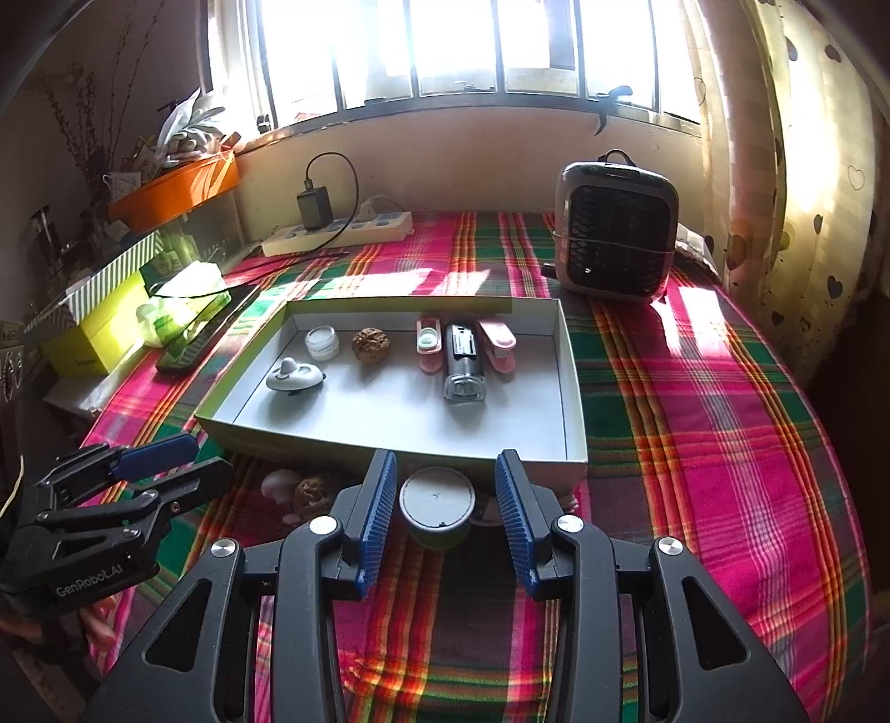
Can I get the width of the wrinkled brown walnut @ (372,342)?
28 mm
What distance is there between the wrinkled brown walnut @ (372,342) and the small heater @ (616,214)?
232 mm
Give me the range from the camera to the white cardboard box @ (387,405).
231 mm
